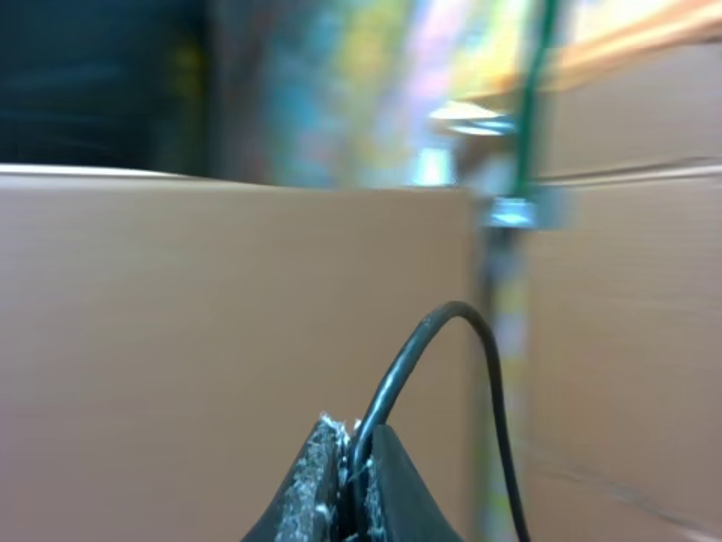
### Quick one: depth of the spot at (271, 79)? Reply in plain English.
It's roughly 127.2 cm from the lens.

### depth check: the spot at (509, 372) beyond the spot at (100, 377)? Yes or no?
yes

### Looking at this photo, what's the depth of the spot at (351, 378)? Reply in plain English.
49.3 cm from the camera.

### Depth to the spot at (504, 91), please. Reply in plain English.
Depth: 56.6 cm.

### Estimate the distance from the camera to the spot at (555, 333). Reply in plain English.
About 50.5 cm from the camera.

### the depth at the spot at (527, 348)? Reply in plain English.
Estimated at 54.2 cm.

